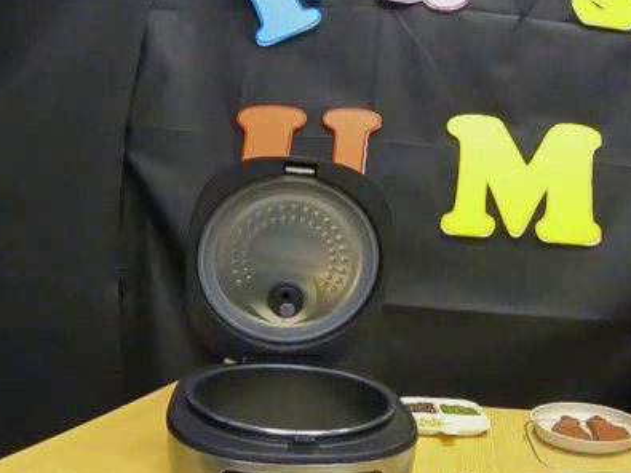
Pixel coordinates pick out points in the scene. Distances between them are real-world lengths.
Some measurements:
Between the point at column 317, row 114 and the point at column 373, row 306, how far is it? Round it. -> 70 cm
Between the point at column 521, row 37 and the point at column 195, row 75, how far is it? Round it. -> 78 cm
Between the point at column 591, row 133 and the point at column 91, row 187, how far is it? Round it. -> 113 cm
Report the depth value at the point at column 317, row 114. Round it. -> 113 cm
